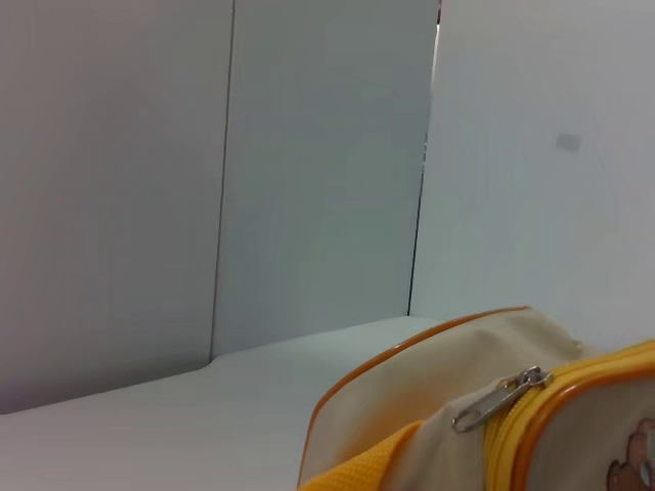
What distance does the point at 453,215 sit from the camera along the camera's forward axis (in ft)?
3.02

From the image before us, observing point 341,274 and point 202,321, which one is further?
point 341,274

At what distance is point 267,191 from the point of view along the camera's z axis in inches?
26.34

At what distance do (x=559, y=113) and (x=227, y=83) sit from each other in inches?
18.30

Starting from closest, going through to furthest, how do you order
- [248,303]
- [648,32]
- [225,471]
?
1. [225,471]
2. [248,303]
3. [648,32]

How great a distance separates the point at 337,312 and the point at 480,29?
0.45 metres

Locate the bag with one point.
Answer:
(430, 394)

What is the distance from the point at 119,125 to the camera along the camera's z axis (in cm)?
51.0

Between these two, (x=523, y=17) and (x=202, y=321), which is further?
(x=523, y=17)

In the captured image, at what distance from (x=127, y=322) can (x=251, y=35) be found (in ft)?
1.00

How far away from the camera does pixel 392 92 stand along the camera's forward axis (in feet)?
2.79

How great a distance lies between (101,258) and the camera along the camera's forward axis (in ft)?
1.68

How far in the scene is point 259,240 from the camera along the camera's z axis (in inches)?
26.34

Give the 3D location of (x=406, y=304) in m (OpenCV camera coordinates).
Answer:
(0.133, 0.087, 0.961)

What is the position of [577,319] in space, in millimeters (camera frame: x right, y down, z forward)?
(335, 93, 820)

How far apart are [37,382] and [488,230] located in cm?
62.4

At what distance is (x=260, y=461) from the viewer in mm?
411

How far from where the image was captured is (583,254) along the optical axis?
81.6 centimetres
